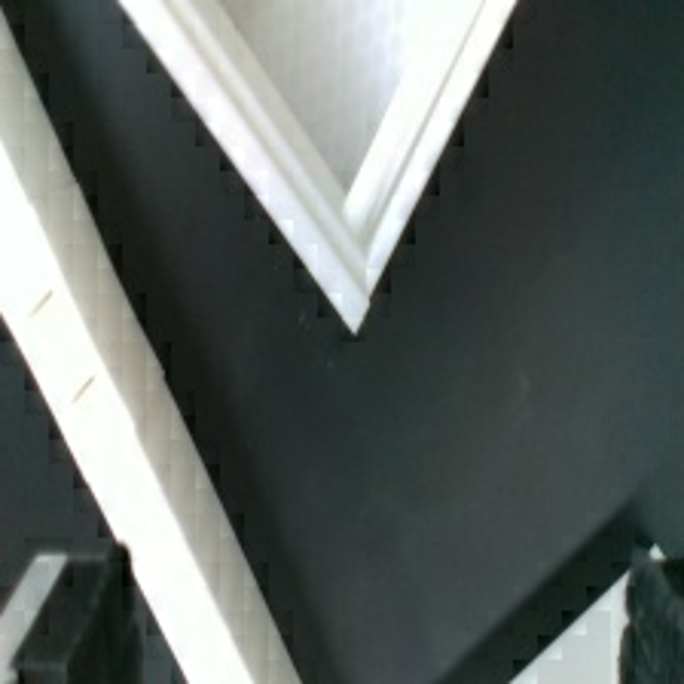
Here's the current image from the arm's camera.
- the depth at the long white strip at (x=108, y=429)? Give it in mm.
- 161 mm
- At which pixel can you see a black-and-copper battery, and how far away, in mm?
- not in view
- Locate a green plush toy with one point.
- not in the image
